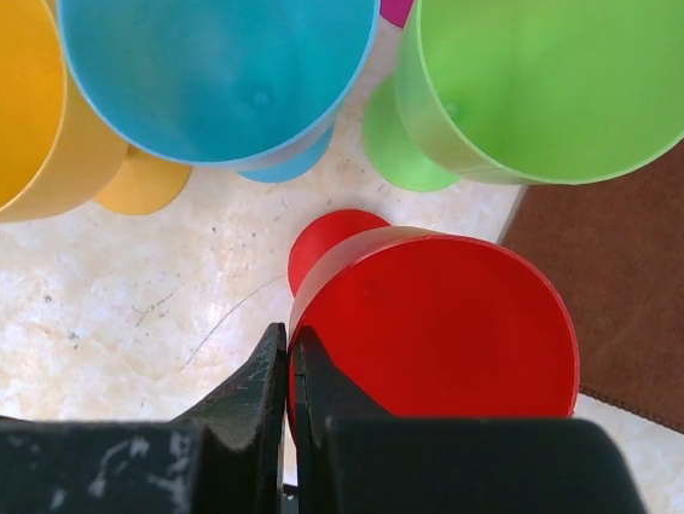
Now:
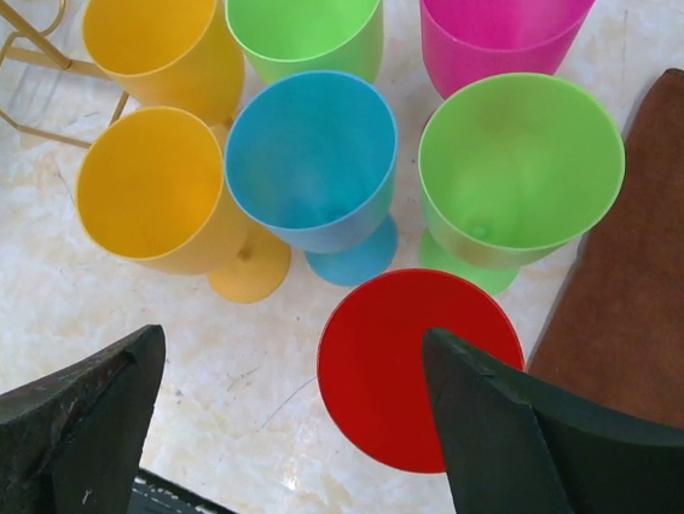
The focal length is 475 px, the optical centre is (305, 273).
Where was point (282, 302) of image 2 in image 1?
[190, 210]
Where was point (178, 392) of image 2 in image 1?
[72, 335]
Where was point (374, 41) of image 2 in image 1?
out of view
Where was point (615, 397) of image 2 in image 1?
[581, 292]
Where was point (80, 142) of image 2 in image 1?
out of view
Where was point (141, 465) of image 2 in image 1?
[44, 423]
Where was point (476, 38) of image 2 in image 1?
out of view
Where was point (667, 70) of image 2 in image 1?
out of view
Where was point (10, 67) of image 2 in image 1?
out of view
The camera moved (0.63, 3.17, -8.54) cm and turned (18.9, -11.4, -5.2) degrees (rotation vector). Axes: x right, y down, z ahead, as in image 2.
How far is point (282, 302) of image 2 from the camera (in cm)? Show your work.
Match in image 1: (190, 210)
Lens distortion: small
Without the rotation = (190, 210) rotated by (-18.9, 11.4, 5.2) degrees = (286, 362)
Disparity in y = 362 - 302 = 60 px
Pixels from centre = 362 - 273 = 89 px
Depth = (focal length · move down - pixels from centre · move ahead) / disparity = (475 · 3.17 - 89 · (-8.54)) / 60 = (1505.75 - (-760.06)) / 60 = 2265.81 / 60 = 37.8 cm
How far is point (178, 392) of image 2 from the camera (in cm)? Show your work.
Match in image 1: (72, 335)
Lens distortion: small
Without the rotation = (72, 335) rotated by (-18.9, 11.4, 5.2) degrees = (153, 478)
Disparity in y = 478 - 392 = 86 px
Pixels from centre = 478 - 273 = 205 px
Depth = (focal length · move down - pixels from centre · move ahead) / disparity = (475 · 3.17 - 205 · (-8.54)) / 86 = (1505.75 - (-1750.7)) / 86 = 3256.45 / 86 = 37.9 cm
